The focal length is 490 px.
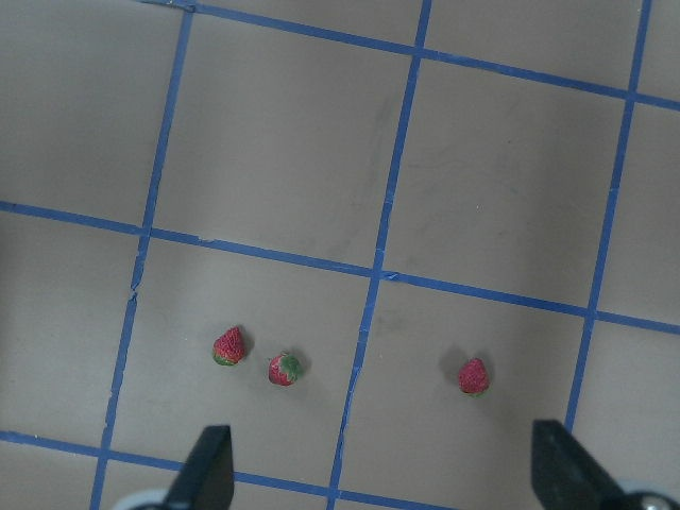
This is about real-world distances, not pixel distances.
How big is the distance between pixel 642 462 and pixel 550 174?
0.331 metres

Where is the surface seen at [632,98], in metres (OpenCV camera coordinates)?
(0.314, -0.171, 0.528)

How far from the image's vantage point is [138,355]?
0.513 m

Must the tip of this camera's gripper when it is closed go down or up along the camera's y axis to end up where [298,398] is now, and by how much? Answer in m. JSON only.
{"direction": "down", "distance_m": 0.092}

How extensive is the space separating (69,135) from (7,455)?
33.8 centimetres

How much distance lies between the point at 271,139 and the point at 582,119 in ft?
1.091

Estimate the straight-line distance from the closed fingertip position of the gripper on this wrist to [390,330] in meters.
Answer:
0.366

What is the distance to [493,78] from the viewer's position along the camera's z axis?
522 millimetres

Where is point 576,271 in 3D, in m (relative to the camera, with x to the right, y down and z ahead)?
(0.253, 0.015, 0.530)

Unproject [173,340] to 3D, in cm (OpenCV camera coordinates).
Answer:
(-17.5, 8.7, 51.5)

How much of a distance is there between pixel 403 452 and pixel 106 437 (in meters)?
0.312

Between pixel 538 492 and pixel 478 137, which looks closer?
pixel 538 492

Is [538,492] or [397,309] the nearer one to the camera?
[538,492]

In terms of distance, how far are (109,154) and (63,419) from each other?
0.916 ft

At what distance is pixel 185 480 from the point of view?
11.4cm

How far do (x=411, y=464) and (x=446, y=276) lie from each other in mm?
205

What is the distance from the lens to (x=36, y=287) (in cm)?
50.8

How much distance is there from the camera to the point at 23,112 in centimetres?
50.4

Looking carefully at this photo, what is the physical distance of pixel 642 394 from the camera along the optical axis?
0.535 metres

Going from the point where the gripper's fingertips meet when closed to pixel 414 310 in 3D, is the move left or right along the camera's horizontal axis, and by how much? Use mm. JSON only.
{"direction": "right", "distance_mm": 66}

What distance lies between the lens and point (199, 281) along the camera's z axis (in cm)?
51.5

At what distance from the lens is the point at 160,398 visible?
20.28 inches

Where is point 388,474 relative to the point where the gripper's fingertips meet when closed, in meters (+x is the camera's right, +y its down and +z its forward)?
(0.038, 0.174, 0.366)

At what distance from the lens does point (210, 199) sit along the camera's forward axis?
0.513 m
